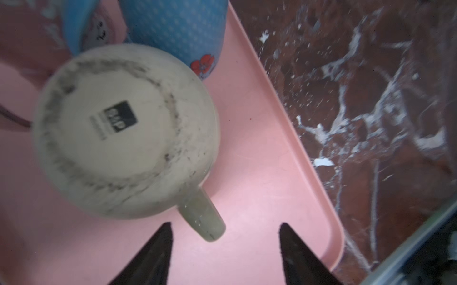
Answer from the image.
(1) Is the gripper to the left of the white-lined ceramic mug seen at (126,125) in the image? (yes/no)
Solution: no
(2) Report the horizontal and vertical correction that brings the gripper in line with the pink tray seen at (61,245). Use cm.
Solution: 14.0 left, 4.7 down
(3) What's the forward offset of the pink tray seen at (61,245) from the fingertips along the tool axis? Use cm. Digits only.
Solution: 2.5
